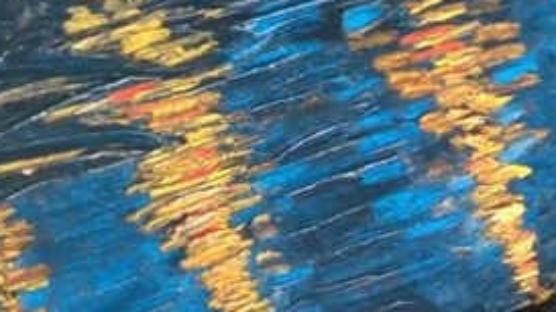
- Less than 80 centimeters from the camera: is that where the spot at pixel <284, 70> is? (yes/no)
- Yes
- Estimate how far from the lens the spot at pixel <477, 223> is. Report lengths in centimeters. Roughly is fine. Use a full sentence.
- Along the camera's viewing axis, the spot at pixel <477, 223> is 46 centimeters out.
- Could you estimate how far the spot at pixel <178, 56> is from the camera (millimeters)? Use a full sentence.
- In camera coordinates, the spot at pixel <178, 56> has a depth of 455 millimeters.
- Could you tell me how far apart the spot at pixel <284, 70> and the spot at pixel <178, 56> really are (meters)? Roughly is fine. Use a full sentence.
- Taking depth into account, the spot at pixel <284, 70> and the spot at pixel <178, 56> are 0.05 meters apart.
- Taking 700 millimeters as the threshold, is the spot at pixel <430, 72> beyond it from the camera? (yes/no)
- No
